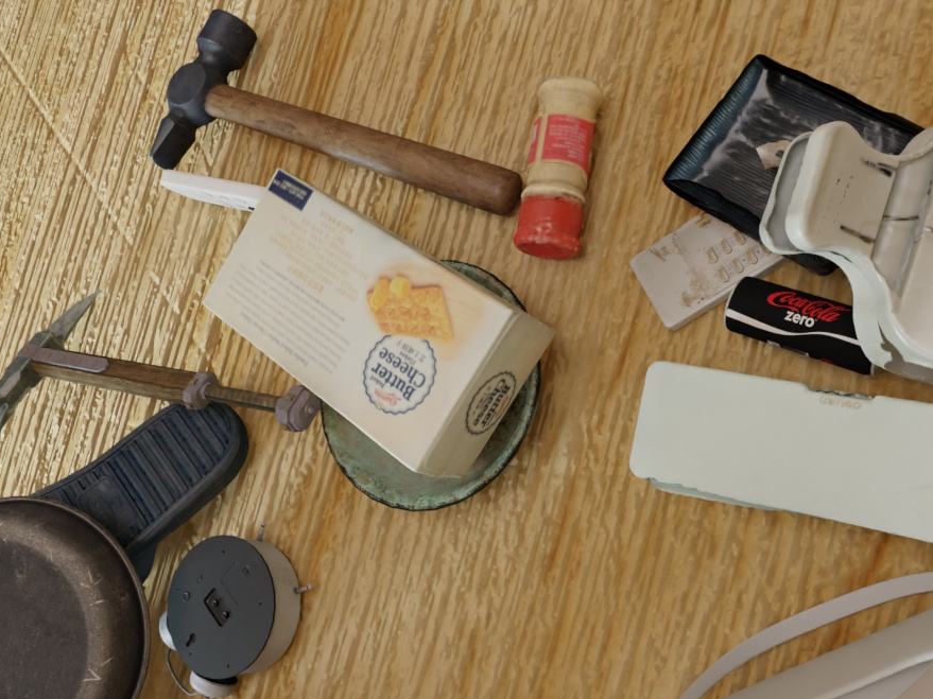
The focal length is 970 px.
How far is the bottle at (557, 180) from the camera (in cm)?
59.9
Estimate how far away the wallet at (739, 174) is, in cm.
52.2
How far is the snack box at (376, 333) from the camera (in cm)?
59.2
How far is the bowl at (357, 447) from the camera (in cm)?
61.5
